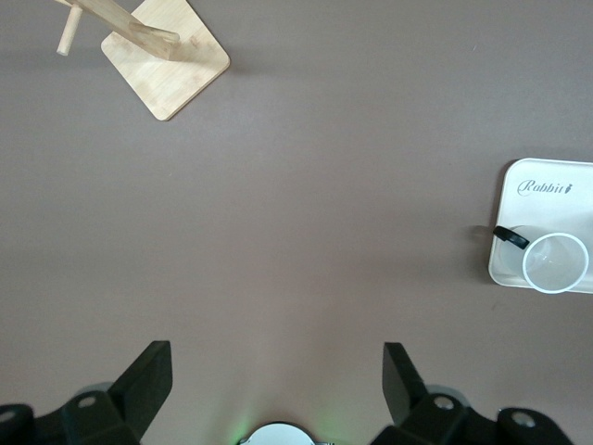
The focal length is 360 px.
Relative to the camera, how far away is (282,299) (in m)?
0.664

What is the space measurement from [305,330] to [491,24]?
599 millimetres

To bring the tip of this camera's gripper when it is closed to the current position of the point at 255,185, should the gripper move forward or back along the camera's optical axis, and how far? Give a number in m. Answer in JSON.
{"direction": "forward", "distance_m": 0.464}

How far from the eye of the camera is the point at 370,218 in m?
0.626

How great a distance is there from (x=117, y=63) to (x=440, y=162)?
56.8 centimetres

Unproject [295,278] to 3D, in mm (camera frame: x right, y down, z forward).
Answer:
(-8, 95, 655)

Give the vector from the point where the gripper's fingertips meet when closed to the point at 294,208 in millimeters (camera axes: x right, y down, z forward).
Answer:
(1, -94, 467)

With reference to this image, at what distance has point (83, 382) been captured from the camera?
72.2 centimetres

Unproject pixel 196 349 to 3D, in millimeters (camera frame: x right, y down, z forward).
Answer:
(-199, 237, 693)

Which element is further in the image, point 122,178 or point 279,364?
point 279,364

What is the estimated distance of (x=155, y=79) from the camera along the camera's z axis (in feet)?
1.955

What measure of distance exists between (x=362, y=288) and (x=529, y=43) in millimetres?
480

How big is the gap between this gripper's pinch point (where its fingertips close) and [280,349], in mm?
546

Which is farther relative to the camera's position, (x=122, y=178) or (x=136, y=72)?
(x=122, y=178)

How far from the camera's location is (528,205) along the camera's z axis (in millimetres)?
605

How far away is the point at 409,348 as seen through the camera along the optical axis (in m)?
0.666

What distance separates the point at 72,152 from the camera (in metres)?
0.637

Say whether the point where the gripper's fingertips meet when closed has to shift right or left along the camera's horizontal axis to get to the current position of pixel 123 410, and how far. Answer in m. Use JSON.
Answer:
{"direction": "left", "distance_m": 0.046}

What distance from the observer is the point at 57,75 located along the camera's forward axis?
61.5 cm

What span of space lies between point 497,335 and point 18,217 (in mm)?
914

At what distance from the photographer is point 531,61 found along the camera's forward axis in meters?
0.566

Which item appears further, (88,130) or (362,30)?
(88,130)

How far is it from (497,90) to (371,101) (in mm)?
203

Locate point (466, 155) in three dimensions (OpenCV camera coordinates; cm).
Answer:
(27.9, -11.9, 59.8)

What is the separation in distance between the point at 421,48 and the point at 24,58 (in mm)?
670
